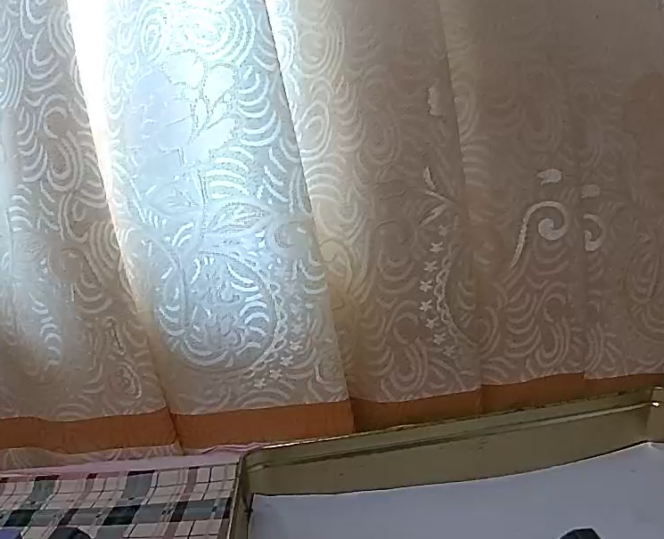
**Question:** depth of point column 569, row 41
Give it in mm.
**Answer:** It's 369 mm away.

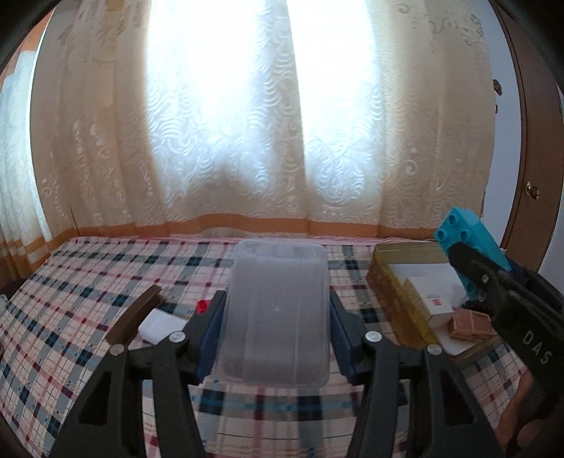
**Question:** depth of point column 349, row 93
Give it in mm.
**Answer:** It's 263 mm away.

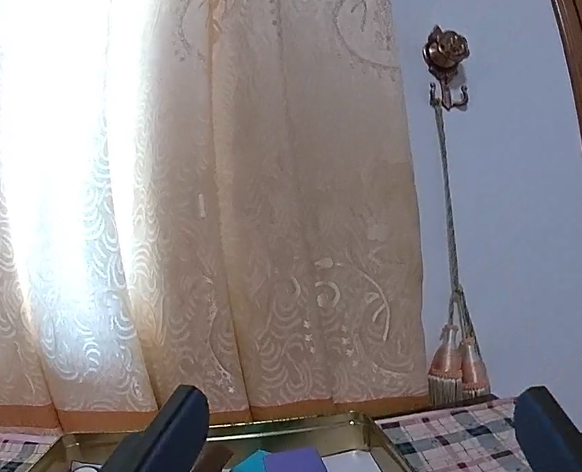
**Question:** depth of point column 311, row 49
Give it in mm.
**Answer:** It's 426 mm away.

